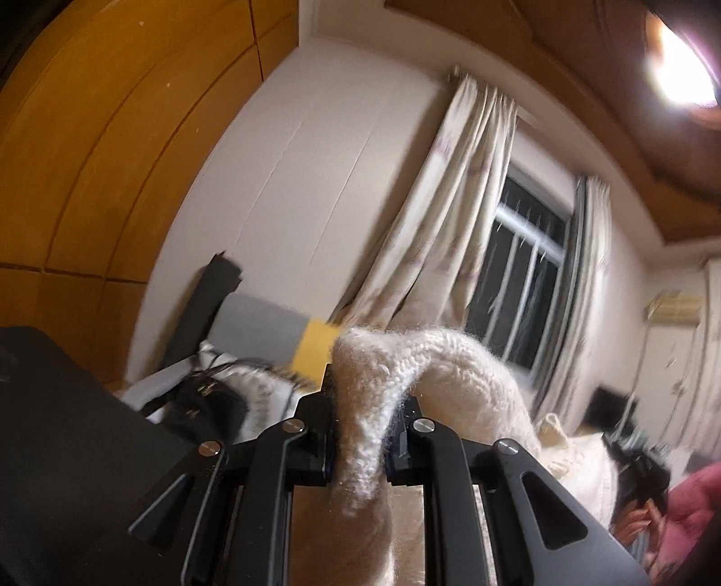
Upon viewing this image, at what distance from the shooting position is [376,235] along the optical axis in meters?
1.38

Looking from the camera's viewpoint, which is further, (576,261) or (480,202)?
(576,261)

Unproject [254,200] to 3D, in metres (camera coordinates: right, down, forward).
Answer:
(-0.513, -0.507, 1.290)

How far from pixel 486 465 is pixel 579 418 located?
2.33 m

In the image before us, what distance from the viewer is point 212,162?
1251mm

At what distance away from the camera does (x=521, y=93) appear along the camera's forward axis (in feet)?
4.10

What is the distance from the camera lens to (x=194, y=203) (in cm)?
123.5

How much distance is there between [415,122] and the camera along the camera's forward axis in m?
1.44

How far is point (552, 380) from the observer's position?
1.43 m

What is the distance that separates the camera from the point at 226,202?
126.5 cm

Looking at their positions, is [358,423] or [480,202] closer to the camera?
[358,423]

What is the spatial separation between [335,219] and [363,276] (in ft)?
1.07

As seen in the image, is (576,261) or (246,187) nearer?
(246,187)

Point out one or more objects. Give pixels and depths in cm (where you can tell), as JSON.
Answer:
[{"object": "bed headboard", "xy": [266, 320], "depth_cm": 108.7}, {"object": "black bag", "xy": [203, 401], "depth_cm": 76.0}, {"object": "barred window", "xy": [527, 275]}]

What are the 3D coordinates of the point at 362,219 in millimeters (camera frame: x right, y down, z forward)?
(33, -408, 1369)

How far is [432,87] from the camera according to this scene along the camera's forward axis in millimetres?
1462

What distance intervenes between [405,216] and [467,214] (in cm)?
30.5

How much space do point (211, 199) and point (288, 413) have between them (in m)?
1.12
